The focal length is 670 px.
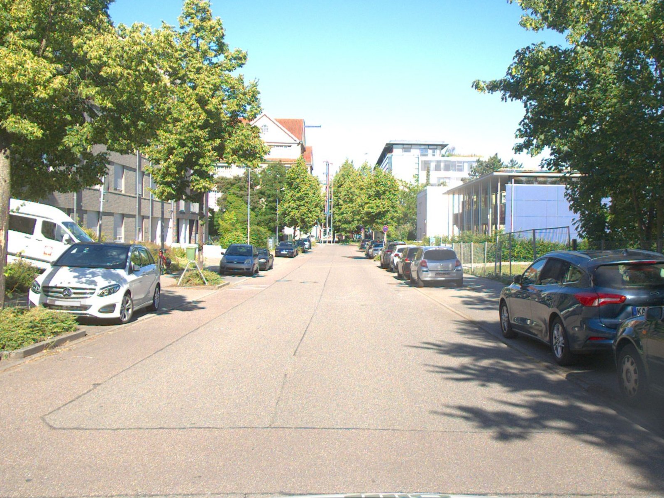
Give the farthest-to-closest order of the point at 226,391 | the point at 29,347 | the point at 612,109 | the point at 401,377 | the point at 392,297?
the point at 392,297, the point at 612,109, the point at 29,347, the point at 401,377, the point at 226,391

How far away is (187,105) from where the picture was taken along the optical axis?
24783 mm

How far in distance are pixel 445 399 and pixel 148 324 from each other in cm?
845

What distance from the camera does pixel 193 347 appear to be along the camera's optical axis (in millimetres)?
10485

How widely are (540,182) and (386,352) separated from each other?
53262 mm

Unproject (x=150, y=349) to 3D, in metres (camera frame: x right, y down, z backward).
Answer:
(-2.76, 1.46, -10.35)

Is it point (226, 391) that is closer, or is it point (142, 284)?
point (226, 391)

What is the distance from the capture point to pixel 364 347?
10386mm

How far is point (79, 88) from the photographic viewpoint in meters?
11.1

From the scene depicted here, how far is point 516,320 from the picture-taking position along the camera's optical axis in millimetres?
11025

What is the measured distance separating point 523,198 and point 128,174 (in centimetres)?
3096

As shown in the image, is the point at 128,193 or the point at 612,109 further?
the point at 128,193

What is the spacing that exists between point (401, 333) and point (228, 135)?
15312 mm

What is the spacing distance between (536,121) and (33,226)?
54.5 feet

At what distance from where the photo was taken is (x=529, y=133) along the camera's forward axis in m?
17.8

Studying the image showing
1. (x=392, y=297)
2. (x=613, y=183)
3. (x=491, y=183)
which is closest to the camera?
(x=613, y=183)

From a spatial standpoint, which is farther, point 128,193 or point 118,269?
point 128,193

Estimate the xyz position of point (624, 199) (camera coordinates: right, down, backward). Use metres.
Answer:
(8.84, -1.41, -19.89)

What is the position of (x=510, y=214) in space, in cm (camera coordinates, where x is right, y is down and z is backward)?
(1476, -273, -5488)

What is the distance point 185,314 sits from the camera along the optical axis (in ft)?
51.4

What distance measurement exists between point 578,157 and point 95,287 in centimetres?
1160

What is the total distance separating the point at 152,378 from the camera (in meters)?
8.05

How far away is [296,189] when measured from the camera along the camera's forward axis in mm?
74381
